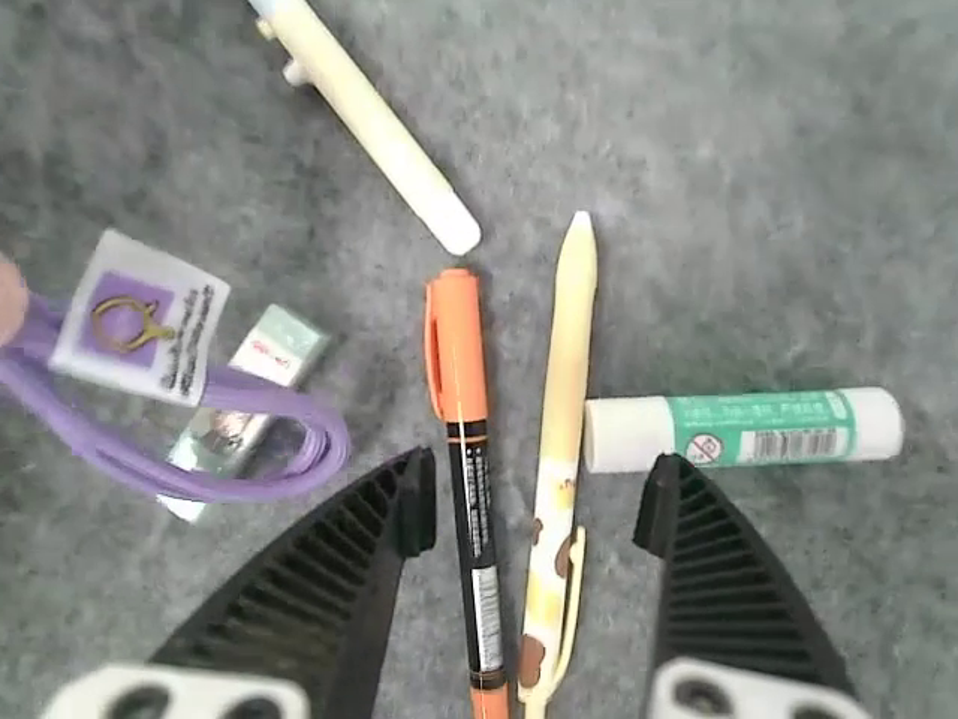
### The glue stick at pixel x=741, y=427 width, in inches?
0.7 in.

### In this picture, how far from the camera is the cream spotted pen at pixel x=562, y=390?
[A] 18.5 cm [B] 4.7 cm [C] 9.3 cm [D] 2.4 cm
[A] 18.5 cm

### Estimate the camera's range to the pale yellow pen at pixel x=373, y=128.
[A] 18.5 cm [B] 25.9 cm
[A] 18.5 cm

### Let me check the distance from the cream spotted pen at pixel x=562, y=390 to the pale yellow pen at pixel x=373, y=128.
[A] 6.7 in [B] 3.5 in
[B] 3.5 in

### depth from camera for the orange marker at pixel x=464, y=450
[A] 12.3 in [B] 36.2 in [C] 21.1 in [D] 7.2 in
[D] 7.2 in

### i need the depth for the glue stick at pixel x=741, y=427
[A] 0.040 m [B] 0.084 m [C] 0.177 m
[C] 0.177 m

